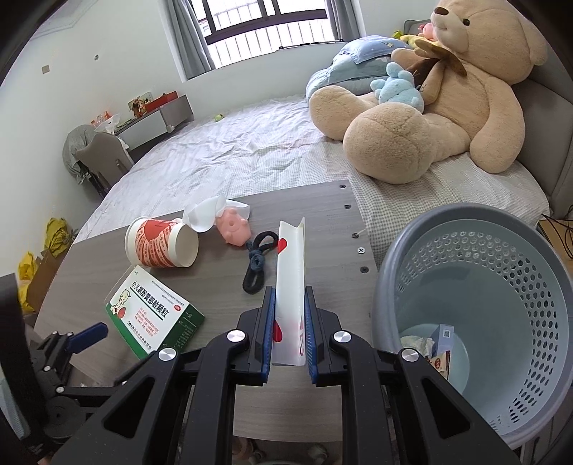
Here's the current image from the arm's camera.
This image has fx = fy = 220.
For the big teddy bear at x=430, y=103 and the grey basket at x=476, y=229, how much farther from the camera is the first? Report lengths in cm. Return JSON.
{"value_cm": 31.7}
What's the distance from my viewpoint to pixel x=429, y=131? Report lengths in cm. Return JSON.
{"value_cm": 30.9}
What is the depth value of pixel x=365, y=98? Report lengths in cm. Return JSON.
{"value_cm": 62.1}
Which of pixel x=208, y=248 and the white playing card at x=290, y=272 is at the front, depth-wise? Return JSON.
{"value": "white playing card at x=290, y=272"}
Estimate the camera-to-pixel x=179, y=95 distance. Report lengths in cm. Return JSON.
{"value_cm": 135.1}
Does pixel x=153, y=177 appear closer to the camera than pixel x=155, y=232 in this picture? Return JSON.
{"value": false}
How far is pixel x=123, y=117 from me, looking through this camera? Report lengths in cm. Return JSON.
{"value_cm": 137.5}
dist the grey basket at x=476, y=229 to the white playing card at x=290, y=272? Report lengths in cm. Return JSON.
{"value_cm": 25.0}
